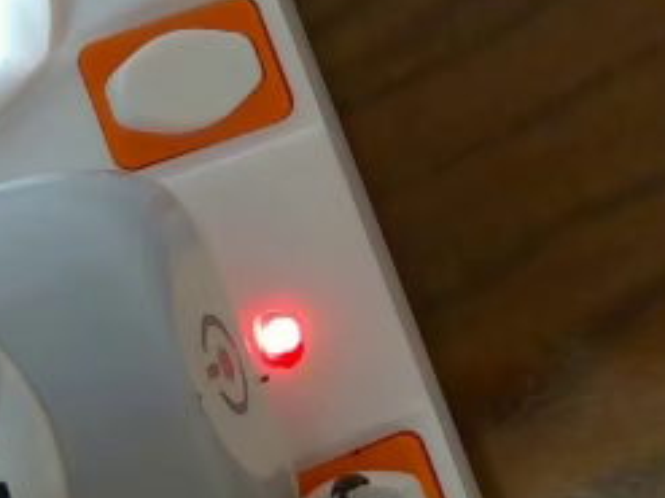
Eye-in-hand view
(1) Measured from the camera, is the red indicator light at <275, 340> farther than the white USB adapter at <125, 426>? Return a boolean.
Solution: true
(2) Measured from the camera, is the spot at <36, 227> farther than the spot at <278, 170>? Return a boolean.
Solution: false
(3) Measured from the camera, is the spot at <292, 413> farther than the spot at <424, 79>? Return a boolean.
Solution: false
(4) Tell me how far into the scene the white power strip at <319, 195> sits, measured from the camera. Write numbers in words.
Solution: ten centimetres
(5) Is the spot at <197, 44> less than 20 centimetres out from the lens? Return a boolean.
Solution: true
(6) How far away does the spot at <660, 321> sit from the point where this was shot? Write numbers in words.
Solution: twelve centimetres
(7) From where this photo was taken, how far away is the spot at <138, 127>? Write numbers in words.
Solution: ten centimetres
